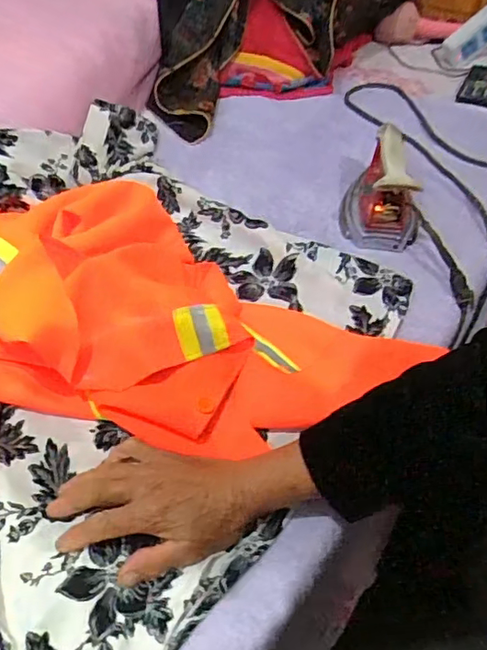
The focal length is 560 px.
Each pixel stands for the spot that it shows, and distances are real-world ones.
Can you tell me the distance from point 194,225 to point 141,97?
351 millimetres

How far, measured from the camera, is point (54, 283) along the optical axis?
501 millimetres

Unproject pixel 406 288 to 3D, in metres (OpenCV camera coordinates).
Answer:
(0.185, -0.041, 0.650)

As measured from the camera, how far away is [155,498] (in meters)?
0.437

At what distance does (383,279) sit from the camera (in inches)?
25.82

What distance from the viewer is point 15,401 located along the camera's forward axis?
0.511 meters

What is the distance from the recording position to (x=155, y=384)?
1.666 feet

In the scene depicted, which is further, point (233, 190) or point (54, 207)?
point (233, 190)

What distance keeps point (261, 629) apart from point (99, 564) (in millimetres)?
133

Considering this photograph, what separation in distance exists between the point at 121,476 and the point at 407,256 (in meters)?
0.431

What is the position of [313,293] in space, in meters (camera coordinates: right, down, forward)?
(0.078, -0.035, 0.633)

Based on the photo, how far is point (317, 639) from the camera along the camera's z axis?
0.603 metres

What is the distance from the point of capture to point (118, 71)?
34.68 inches

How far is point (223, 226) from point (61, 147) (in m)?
0.260

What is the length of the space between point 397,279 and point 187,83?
0.539 m

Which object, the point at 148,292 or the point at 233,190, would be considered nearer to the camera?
the point at 148,292

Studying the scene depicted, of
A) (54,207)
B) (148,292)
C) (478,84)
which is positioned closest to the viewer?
(148,292)

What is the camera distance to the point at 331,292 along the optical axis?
63.7cm

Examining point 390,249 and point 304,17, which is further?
point 304,17

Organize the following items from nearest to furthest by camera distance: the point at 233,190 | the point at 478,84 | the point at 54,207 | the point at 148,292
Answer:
the point at 148,292
the point at 54,207
the point at 233,190
the point at 478,84

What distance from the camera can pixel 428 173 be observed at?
778 mm

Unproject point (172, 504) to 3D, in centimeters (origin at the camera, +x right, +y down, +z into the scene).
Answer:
(-5.6, 14.0, 43.3)

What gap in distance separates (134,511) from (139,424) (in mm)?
96
